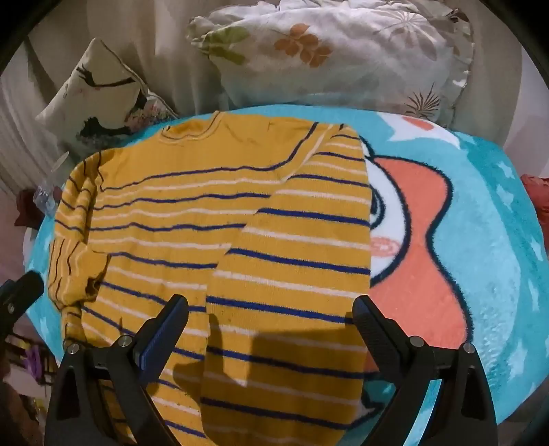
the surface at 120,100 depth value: 0.278m
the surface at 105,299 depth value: 0.176m
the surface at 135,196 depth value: 0.258m
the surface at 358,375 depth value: 0.121m
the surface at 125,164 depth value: 0.319m
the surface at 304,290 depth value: 0.153m
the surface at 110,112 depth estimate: 0.289m
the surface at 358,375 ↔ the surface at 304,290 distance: 0.080m
